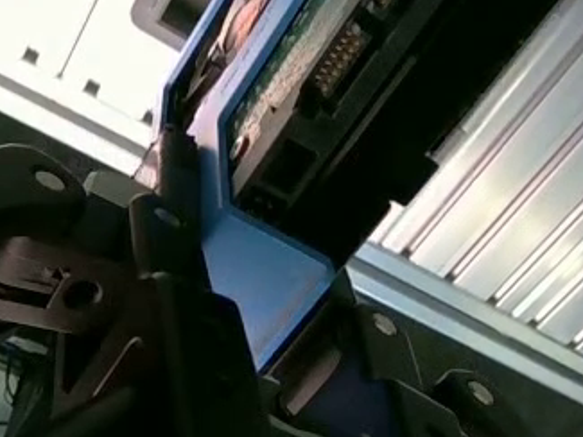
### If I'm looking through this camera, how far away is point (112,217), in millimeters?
117

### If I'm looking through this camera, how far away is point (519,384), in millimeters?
1635

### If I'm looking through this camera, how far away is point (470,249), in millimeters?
508

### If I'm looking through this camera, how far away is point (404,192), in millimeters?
133

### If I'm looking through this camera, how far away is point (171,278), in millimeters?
97

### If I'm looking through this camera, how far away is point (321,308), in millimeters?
141

